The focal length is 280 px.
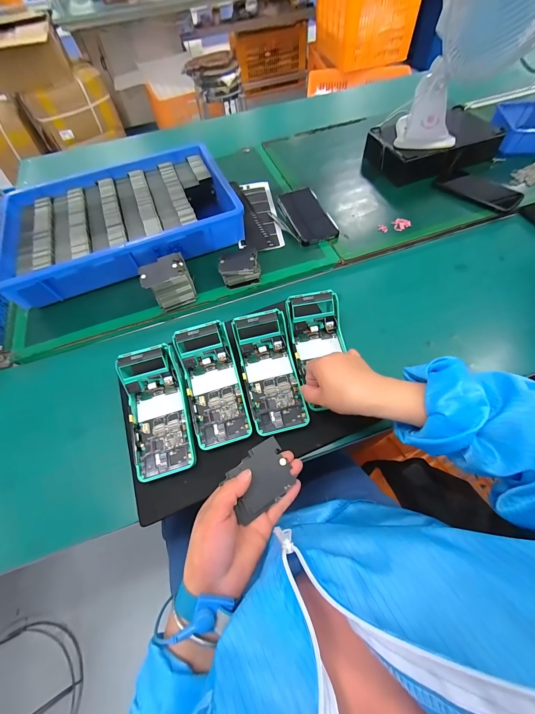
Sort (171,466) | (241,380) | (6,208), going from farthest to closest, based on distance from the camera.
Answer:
1. (6,208)
2. (241,380)
3. (171,466)

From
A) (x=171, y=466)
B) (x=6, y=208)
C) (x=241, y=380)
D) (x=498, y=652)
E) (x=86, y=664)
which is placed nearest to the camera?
(x=498, y=652)

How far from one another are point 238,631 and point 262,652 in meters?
0.022

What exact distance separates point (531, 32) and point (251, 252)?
1.906 feet

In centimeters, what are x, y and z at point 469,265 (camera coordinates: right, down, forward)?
(37.5, -17.0, 52.3)

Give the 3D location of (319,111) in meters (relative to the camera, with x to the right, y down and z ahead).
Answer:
(0.378, -1.787, 2.063)

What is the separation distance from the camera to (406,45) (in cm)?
158.5

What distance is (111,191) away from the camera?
592mm

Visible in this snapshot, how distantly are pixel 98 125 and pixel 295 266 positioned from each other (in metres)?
2.098

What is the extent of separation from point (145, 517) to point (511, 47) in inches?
37.05

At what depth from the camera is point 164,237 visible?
50.2cm

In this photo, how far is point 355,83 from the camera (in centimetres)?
172.0

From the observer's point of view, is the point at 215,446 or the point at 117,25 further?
the point at 117,25

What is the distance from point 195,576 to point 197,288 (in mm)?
420

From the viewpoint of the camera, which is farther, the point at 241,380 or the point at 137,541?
the point at 137,541

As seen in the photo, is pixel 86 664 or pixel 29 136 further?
pixel 29 136

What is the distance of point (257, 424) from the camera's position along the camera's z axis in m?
0.379

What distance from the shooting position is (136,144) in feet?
6.275

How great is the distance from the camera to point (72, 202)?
576mm

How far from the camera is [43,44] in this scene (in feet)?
4.924

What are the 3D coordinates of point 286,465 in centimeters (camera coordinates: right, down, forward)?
(2.2, 12.4, 32.4)

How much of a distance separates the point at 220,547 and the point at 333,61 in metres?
2.457

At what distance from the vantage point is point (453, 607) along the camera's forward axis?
0.177 meters
